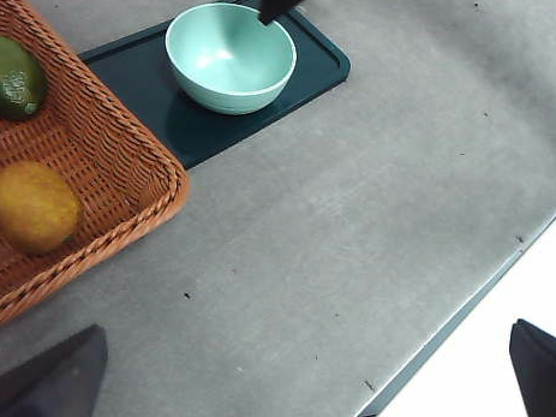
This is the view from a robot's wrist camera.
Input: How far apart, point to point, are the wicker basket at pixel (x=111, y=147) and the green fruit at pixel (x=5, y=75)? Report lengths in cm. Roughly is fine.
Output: ~10 centimeters
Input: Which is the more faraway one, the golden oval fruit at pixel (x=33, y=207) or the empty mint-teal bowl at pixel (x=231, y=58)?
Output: The empty mint-teal bowl
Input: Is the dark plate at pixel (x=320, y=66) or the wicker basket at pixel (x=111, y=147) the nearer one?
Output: The wicker basket
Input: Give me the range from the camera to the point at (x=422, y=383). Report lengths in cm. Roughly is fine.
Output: ~43 centimeters
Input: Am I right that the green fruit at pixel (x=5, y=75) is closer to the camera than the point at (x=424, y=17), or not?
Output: Yes
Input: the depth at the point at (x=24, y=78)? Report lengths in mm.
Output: ~453 millimeters
